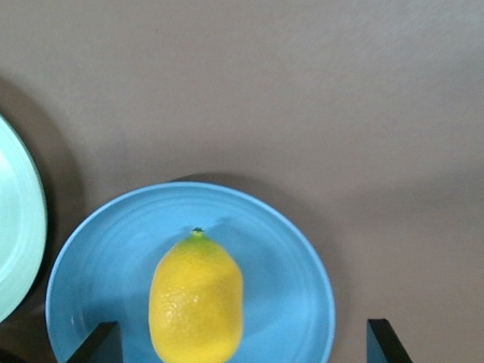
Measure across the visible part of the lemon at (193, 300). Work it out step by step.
Actual span ≈ 5.6 cm
Edge pixels: (150, 300), (242, 300)
Span in pixels = 242 - 150 = 92 px
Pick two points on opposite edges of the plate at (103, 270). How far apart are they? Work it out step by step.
Actual span ≈ 19.3 cm
Edge pixels: (46, 306), (333, 306)
Span in pixels = 333 - 46 = 287 px
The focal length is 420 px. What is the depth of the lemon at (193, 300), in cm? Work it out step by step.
Distance from the camera = focal length × actual span / span in pixels = 420 × 5.6 / 92 = 25.6 cm
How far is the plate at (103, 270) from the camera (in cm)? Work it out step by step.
Distance from the camera = focal length × actual span / span in pixels = 420 × 19.3 / 287 = 28.2 cm
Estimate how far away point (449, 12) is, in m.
0.272
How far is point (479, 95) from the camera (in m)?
0.282
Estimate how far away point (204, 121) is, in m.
0.284
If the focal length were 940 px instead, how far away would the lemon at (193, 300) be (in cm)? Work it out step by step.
Distance from the camera = focal length × actual span / span in pixels = 940 × 5.6 / 92 = 57.2 cm
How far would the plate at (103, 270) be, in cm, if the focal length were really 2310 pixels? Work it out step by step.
Distance from the camera = focal length × actual span / span in pixels = 2310 × 19.3 / 287 = 155.3 cm
